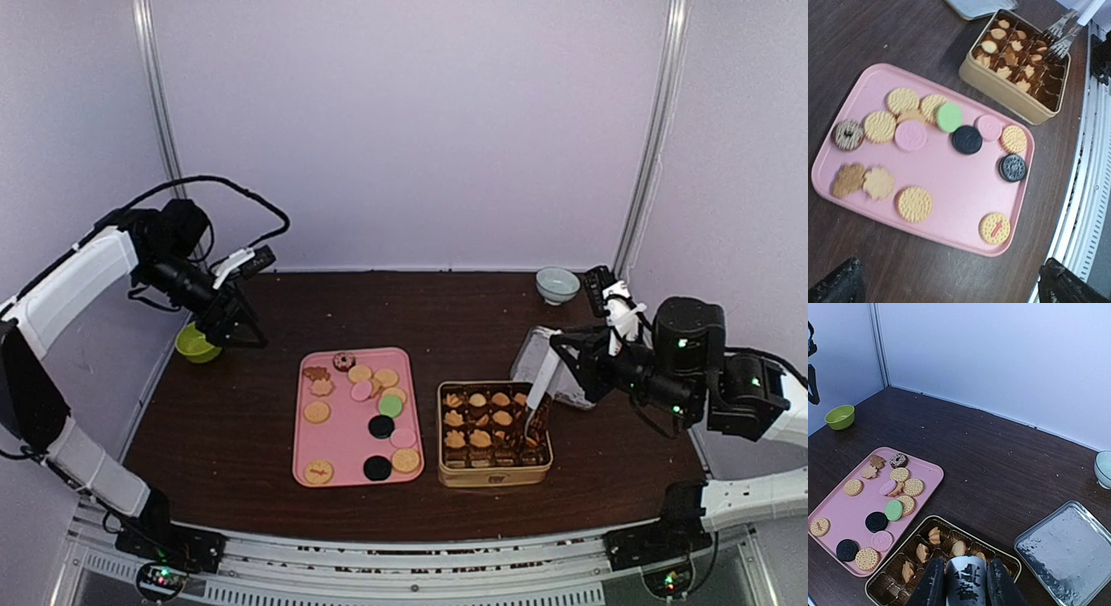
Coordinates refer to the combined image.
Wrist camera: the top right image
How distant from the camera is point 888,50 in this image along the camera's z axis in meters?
0.358

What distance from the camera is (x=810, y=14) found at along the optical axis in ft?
1.083

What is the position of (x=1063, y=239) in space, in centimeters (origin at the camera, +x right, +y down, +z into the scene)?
(19.2, 16.0, 37.0)

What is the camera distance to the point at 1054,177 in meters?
0.395

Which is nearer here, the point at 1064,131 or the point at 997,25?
the point at 997,25

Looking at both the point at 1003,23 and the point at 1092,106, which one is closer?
the point at 1003,23

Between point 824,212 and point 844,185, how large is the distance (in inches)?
1.95

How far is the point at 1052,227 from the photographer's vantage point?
36.8 cm

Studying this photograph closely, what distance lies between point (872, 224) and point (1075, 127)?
0.427 meters

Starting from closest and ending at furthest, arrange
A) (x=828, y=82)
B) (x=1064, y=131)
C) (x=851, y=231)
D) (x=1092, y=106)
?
(x=851, y=231), (x=828, y=82), (x=1064, y=131), (x=1092, y=106)

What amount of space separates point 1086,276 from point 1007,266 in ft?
0.642

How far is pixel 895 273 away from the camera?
0.905ft

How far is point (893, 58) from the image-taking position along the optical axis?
35.7 cm

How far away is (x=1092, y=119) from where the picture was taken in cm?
47.3

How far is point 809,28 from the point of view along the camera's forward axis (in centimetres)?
32.2

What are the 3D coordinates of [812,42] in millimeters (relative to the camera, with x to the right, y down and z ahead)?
(-260, -197, 318)

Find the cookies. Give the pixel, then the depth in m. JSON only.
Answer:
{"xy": [914, 204], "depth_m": 0.297}

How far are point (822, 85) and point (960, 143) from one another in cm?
23.9
